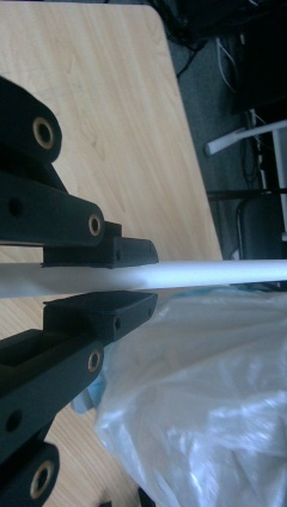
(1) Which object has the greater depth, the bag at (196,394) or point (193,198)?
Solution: point (193,198)
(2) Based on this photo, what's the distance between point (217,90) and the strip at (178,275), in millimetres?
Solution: 1783
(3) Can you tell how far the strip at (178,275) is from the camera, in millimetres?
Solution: 108
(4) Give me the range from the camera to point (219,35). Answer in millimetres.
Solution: 1419
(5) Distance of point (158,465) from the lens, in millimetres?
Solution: 188
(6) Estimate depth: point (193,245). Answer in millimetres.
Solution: 470
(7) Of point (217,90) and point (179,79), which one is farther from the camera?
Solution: point (217,90)
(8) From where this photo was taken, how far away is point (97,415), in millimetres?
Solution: 253
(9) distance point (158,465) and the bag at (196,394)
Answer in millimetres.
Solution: 66
